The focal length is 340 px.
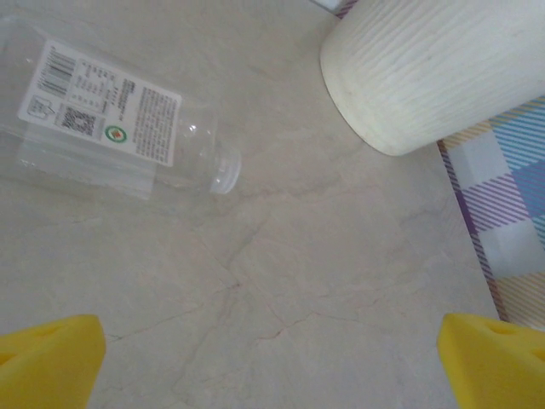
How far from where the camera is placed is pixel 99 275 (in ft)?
0.703

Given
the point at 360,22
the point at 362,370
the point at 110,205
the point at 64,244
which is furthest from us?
the point at 360,22

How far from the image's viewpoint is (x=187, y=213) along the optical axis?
268 millimetres

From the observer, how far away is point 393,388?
336 mm

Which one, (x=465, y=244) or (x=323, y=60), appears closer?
(x=323, y=60)

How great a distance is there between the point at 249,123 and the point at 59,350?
0.972ft

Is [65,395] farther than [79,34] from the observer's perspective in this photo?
No

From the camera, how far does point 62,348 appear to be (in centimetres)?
7.6

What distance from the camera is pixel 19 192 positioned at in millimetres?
204

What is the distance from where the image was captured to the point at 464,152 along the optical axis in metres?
0.655

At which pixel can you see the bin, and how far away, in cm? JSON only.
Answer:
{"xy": [434, 68], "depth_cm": 36.8}

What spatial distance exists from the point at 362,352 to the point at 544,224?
44.4 cm

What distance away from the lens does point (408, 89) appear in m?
0.398

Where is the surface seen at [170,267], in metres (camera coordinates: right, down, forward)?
(-0.071, 0.046, 0.244)

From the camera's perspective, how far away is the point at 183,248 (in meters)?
0.255

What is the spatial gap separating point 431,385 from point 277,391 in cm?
21.8

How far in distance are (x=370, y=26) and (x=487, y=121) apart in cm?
37.4

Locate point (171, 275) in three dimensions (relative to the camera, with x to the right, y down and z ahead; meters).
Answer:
(-0.070, 0.051, 0.242)
